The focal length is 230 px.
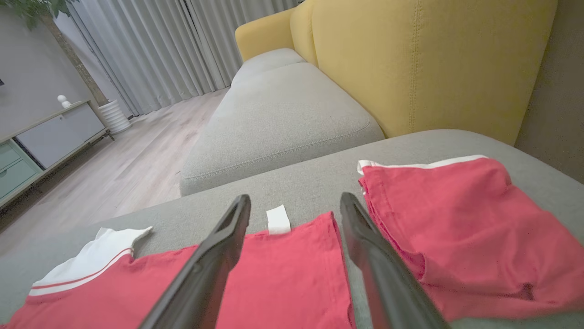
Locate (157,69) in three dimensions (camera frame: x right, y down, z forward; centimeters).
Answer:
(-194.3, -162.2, 317.8)

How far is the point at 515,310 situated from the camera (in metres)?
0.15

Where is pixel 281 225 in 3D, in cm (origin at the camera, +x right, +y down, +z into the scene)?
(-1.3, 5.3, 27.6)

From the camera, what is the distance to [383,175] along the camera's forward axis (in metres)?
0.24

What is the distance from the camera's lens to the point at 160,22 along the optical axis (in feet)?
9.43

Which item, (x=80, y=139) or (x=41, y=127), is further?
(x=80, y=139)

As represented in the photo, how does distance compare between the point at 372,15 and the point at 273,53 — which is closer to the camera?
the point at 372,15

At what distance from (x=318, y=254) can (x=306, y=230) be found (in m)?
0.04

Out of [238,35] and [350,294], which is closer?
[350,294]

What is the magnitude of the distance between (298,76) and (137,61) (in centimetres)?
326.3

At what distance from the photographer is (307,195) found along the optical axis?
1.046ft

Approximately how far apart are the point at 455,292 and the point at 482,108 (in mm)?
481

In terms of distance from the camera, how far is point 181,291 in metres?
0.06

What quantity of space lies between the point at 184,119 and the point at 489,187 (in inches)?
108.72

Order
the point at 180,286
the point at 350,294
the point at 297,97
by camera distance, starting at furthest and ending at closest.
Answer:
the point at 297,97
the point at 350,294
the point at 180,286

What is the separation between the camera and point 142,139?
229.1 centimetres

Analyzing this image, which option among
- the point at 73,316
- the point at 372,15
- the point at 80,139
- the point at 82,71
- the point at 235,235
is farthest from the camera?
the point at 82,71

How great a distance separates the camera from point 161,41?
3.00 m

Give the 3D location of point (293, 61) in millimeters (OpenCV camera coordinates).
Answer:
(6, -834, 1542)

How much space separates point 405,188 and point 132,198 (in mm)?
1510

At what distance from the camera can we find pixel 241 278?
0.742ft

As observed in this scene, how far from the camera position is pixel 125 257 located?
0.935ft

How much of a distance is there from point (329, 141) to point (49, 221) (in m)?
1.86
